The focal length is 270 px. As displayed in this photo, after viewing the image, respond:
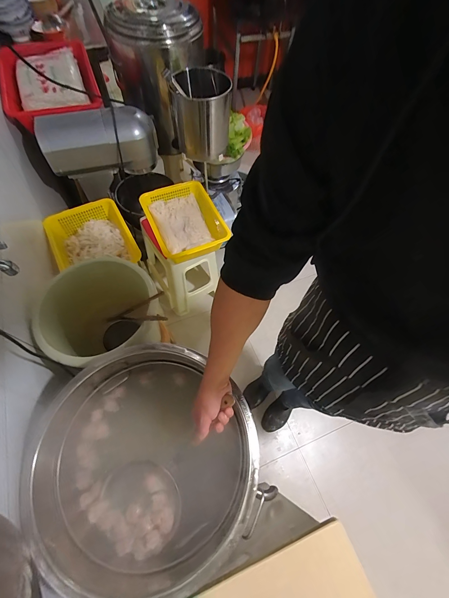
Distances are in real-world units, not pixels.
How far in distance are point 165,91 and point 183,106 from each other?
72.6 cm

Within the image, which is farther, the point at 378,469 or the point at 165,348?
the point at 378,469

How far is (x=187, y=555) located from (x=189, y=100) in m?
1.194

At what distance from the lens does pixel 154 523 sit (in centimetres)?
56.2

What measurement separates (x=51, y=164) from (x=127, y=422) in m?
1.066

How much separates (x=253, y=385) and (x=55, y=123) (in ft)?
4.531

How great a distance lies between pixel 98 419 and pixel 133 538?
10.16 inches

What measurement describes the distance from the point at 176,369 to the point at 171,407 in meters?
0.096

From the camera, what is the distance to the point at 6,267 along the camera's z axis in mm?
464

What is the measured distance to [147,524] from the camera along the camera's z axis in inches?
22.22

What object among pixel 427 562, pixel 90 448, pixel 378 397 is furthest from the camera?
pixel 427 562

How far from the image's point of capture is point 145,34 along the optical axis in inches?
44.96

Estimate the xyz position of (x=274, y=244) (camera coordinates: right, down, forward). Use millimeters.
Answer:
(58, -63, 310)

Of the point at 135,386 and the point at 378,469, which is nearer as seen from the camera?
the point at 135,386

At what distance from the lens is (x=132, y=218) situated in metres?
1.403

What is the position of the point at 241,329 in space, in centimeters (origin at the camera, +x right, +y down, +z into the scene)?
(2.8, 5.0, 44.5)

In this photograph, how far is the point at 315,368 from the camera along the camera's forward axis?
542mm

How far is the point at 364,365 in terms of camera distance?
0.403 meters

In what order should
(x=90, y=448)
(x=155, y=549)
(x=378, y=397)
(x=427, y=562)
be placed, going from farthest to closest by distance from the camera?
1. (x=427, y=562)
2. (x=90, y=448)
3. (x=155, y=549)
4. (x=378, y=397)

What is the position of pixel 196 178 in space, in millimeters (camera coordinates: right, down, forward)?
(-154, -660, 1467)

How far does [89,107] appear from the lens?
1.106 m

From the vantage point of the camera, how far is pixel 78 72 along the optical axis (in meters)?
1.255

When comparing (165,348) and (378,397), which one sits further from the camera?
(165,348)
